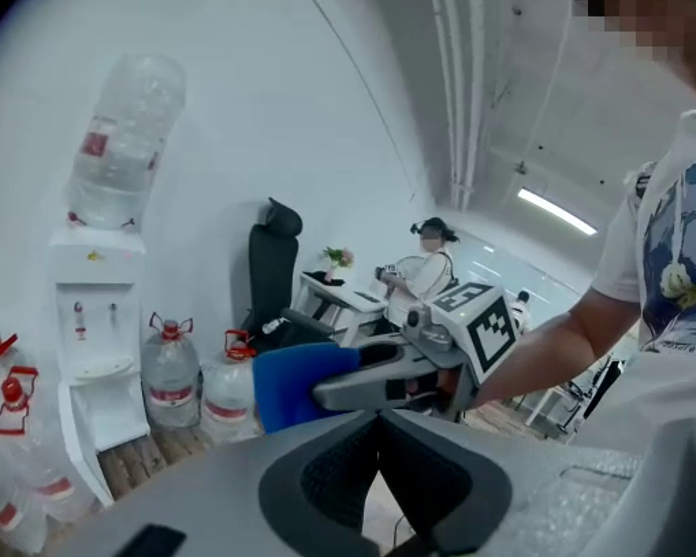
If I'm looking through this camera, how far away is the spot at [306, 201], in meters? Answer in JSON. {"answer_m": 1.40}
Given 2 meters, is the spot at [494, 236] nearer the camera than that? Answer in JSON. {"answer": false}
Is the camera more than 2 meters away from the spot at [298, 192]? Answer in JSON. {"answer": false}
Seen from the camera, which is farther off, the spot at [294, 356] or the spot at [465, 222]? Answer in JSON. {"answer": "spot at [465, 222]"}
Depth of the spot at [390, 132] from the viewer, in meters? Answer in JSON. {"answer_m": 1.74}
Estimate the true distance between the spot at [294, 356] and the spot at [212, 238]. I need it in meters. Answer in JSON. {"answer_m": 1.07}
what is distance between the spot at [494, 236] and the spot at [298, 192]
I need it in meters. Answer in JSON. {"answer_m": 3.78}
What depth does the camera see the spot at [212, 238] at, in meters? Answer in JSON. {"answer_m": 0.97}
